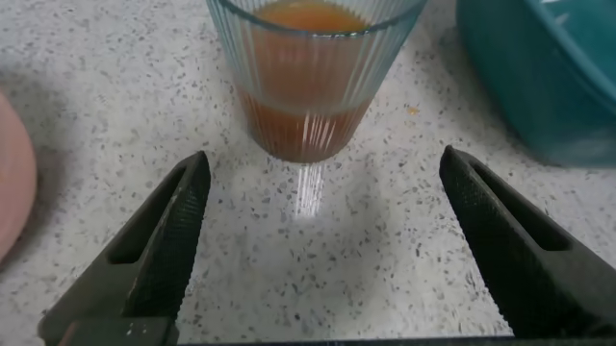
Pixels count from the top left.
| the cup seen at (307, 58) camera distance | 0.102m |
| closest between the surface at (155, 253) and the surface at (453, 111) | the surface at (155, 253) |
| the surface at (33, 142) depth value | 0.192m |
